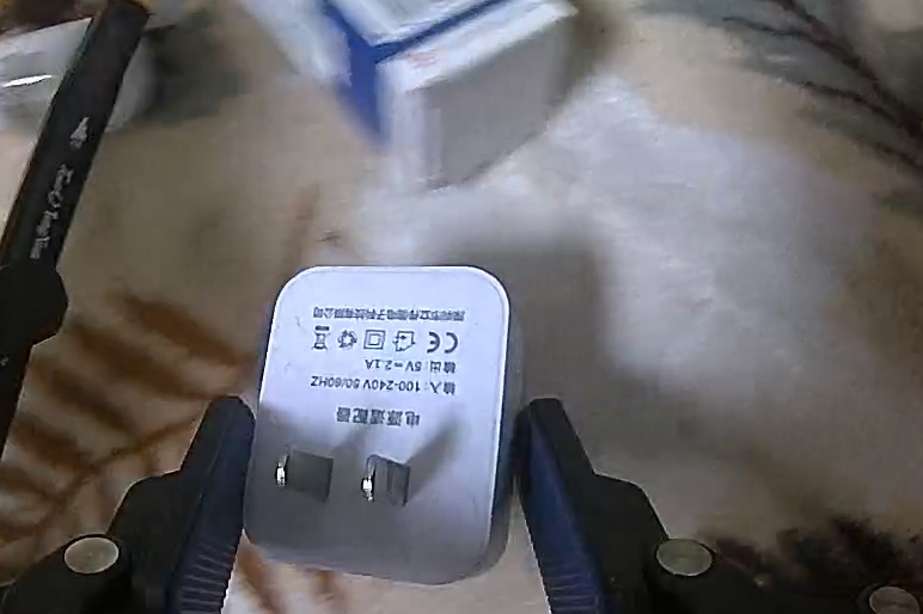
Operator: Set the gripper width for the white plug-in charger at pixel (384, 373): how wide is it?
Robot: 4.2 cm
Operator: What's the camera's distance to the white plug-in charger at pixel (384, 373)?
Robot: 11.2 cm
